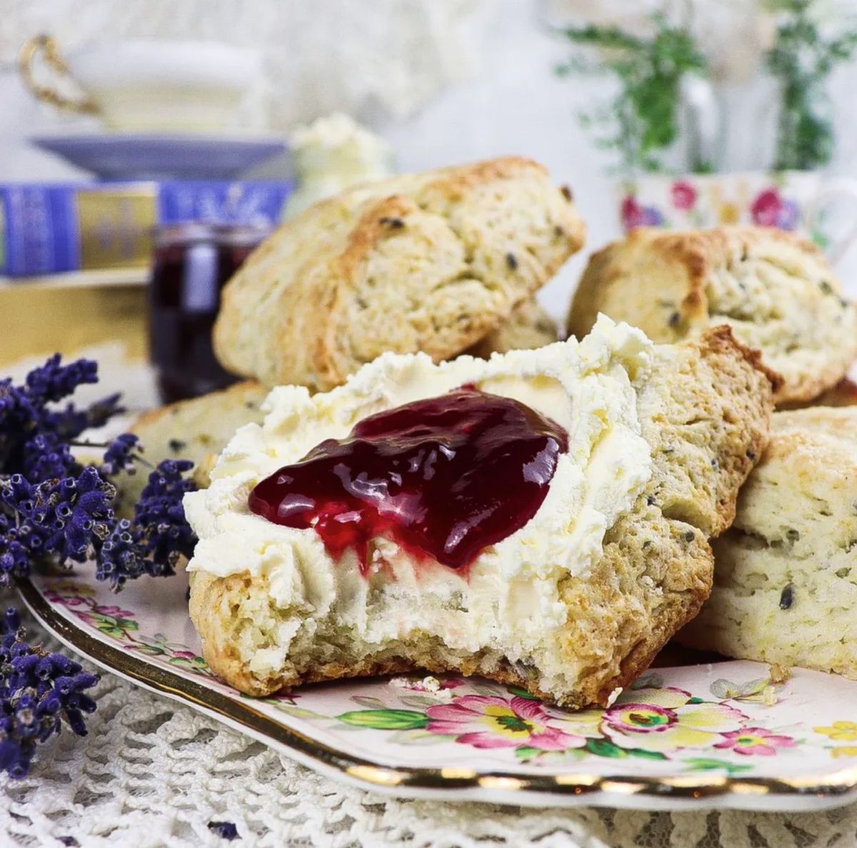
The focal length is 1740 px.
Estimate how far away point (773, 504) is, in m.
0.24
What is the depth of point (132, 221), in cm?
47.7
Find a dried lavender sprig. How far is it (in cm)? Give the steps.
Pixel: (150, 530)
Endpoints: (114, 588), (191, 463)
Span in pixels = √((191 - 114)² + (588 - 463)²) = 147 px
Real span ≈ 2.2 cm
Depth = focal length · real span / span in pixels = 1740 · 2.2 / 147 = 26.0 cm
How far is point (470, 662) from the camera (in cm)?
22.9
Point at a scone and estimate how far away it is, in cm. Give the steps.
Pixel: (480, 514)
Endpoints: (193, 587), (767, 437)
Span in pixels = √((767 - 193)² + (587 - 437)²) = 593 px
Real span ≈ 7.8 cm
Depth = focal length · real span / span in pixels = 1740 · 7.8 / 593 = 22.9 cm
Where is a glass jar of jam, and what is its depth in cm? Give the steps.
Pixel: (193, 302)
Endpoints: (172, 401), (206, 223)
Span in pixels = √((206 - 172)² + (401 - 223)²) = 181 px
Real span ≈ 4.1 cm
Depth = focal length · real span / span in pixels = 1740 · 4.1 / 181 = 39.4 cm
